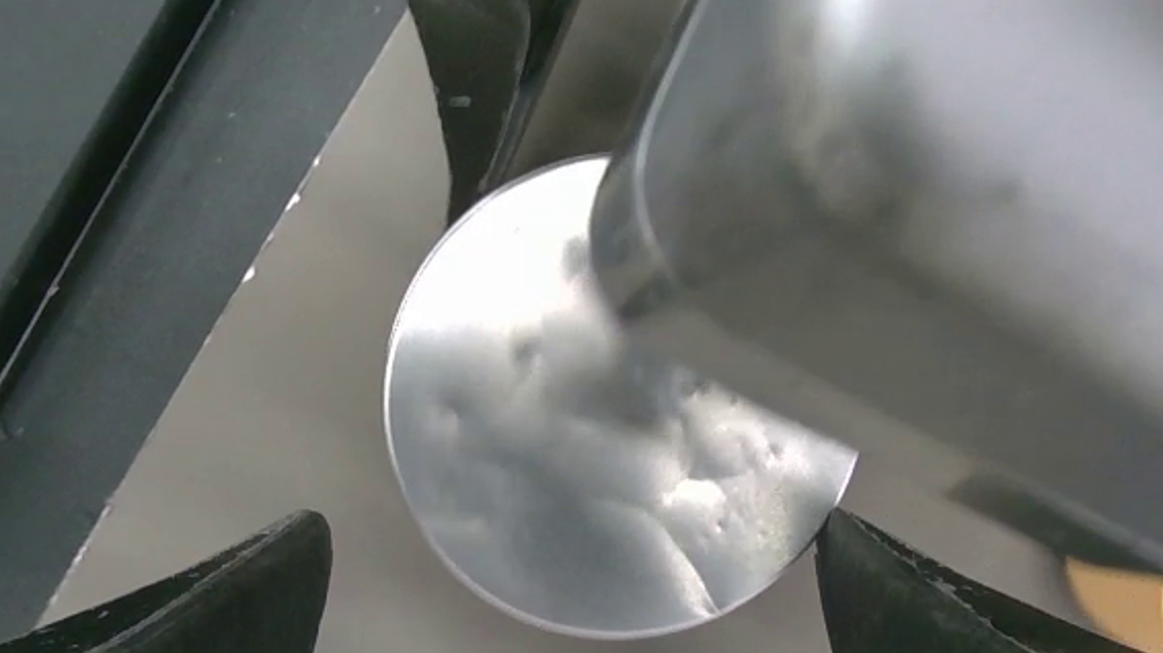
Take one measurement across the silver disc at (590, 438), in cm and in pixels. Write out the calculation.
True size ≈ 7.9 cm
Edge pixels: (433, 254), (734, 607)
Size in pixels = √((734 - 433)² + (607 - 254)²) = 464 px
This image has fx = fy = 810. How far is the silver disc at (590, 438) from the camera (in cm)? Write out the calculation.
Depth = focal length × true size / size in pixels = 810 × 7.9 / 464 = 13.8 cm
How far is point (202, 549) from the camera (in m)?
0.195
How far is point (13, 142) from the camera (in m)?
0.171
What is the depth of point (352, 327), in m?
0.190
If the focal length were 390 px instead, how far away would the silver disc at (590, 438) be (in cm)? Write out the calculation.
Depth = focal length × true size / size in pixels = 390 × 7.9 / 464 = 6.6 cm
